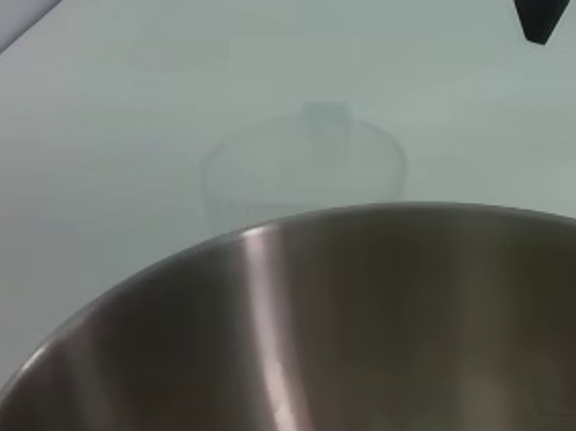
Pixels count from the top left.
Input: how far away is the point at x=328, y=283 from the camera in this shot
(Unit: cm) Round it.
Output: roughly 38cm
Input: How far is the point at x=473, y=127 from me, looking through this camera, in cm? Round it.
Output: roughly 60cm
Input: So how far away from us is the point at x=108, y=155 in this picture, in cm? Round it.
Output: roughly 60cm
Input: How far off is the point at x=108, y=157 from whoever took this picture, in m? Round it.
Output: roughly 0.60m
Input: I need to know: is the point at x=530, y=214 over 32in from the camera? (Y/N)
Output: N
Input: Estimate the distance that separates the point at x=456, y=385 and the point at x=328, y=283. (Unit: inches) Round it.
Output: roughly 2in
